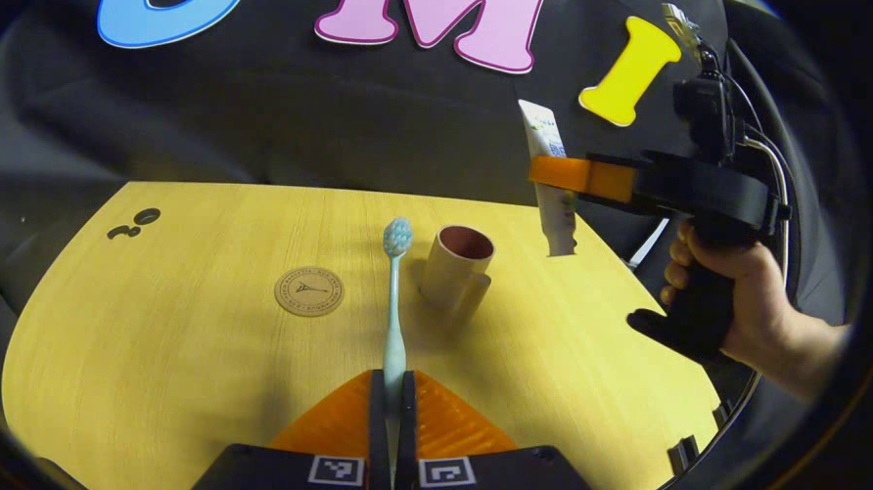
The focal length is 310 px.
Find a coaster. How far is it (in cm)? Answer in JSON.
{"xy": [308, 290], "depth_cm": 39.2}
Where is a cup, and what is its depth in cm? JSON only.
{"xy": [456, 267], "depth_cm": 35.6}
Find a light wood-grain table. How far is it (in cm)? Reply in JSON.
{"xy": [162, 369], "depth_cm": 23.9}
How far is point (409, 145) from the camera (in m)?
0.55
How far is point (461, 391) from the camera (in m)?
0.29
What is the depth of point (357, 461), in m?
0.06
